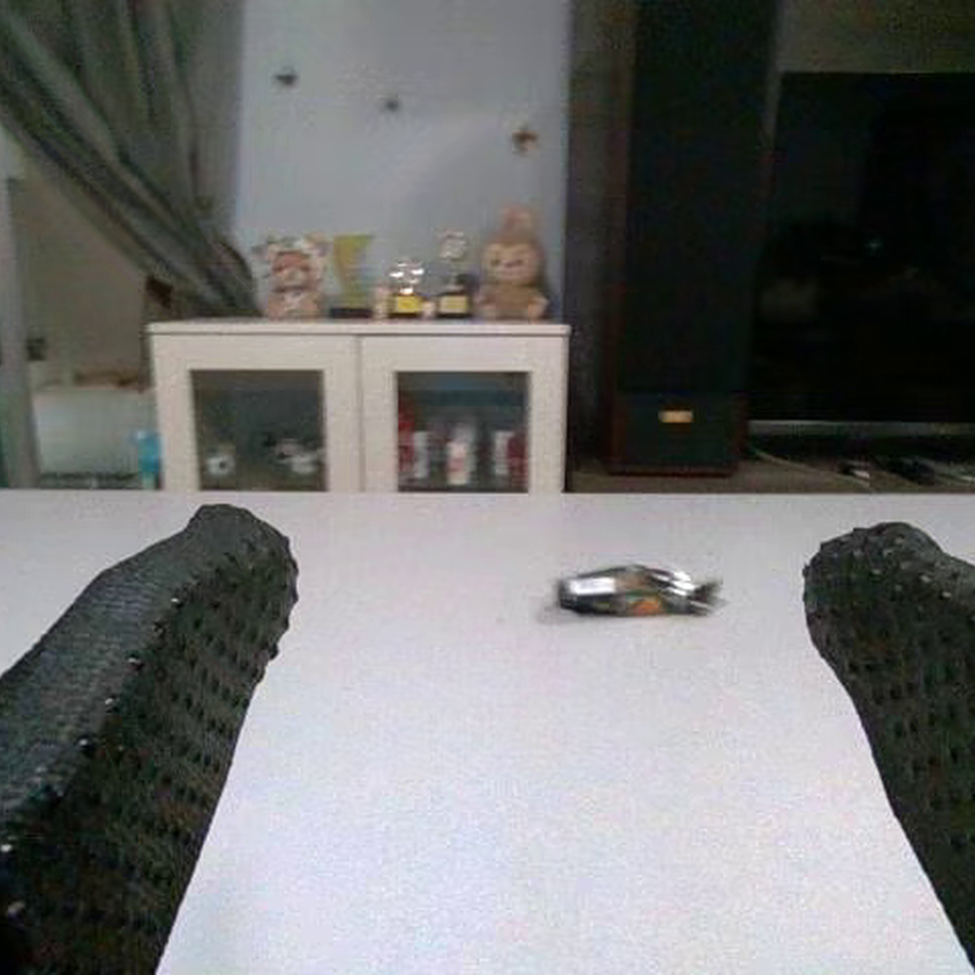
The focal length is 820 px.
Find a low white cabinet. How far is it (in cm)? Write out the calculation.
Pixel: (358, 403)
Edge pixels: (156, 405), (567, 408)
Size in the image = √((567 − 156)² + (408 − 405)²) = 411 px
True size ≈ 66.8 cm
Distance from the camera = focal length × true size / size in the image = 820 × 66.8 / 411 = 133.3 cm
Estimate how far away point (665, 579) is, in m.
0.61
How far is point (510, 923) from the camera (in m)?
0.32
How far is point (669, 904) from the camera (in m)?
0.33
